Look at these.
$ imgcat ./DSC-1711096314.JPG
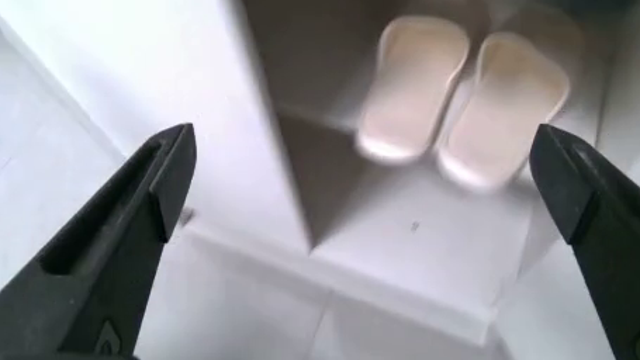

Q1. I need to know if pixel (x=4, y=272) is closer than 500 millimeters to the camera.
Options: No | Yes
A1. No

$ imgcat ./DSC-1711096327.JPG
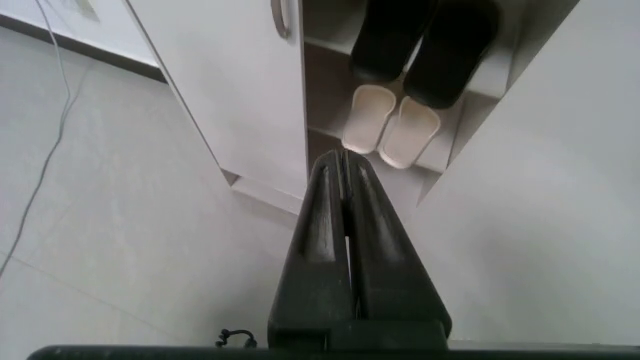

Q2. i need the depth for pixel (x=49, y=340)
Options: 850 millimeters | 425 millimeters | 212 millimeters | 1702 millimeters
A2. 850 millimeters

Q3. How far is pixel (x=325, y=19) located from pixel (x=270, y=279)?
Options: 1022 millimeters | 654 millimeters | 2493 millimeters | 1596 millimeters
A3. 654 millimeters

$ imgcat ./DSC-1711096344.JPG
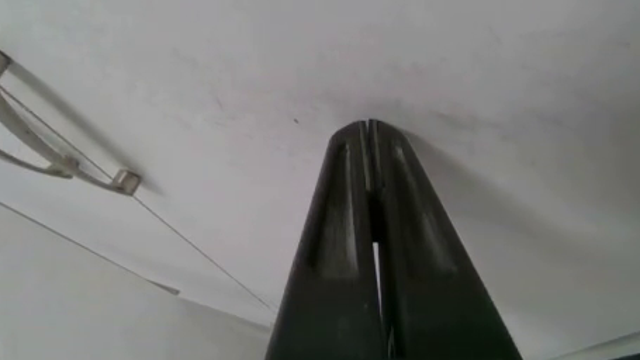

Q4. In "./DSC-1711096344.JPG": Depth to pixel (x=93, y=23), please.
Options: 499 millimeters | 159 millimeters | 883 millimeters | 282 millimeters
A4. 159 millimeters

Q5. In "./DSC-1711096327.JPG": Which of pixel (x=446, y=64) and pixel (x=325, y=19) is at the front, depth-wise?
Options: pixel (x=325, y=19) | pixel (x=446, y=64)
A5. pixel (x=446, y=64)

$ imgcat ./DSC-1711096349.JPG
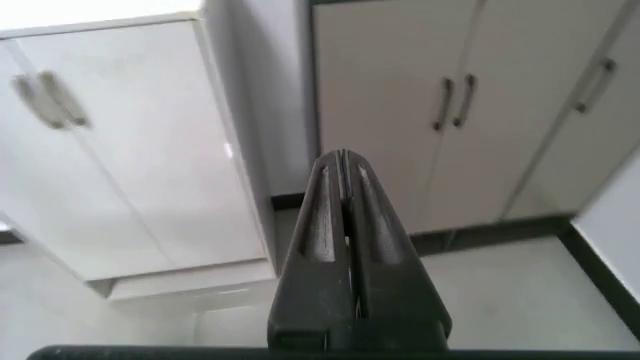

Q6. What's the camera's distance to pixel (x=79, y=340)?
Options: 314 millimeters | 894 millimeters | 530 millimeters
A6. 894 millimeters

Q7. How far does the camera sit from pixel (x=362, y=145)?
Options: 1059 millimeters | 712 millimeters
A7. 712 millimeters

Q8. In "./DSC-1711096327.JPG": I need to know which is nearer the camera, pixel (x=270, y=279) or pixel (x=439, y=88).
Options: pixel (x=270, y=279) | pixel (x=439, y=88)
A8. pixel (x=439, y=88)

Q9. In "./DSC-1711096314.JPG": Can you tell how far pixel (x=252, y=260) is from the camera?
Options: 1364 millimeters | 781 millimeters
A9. 781 millimeters

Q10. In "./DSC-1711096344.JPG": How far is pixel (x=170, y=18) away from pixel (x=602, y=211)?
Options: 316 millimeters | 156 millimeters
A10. 156 millimeters

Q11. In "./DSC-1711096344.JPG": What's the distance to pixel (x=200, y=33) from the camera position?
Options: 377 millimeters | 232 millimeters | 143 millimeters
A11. 143 millimeters

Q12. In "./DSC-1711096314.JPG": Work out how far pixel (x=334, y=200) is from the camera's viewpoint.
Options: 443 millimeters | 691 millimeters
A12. 691 millimeters

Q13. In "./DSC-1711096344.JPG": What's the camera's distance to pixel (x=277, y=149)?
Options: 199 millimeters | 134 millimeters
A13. 199 millimeters

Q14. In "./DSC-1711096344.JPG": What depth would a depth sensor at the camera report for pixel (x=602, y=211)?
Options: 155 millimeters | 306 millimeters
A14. 155 millimeters

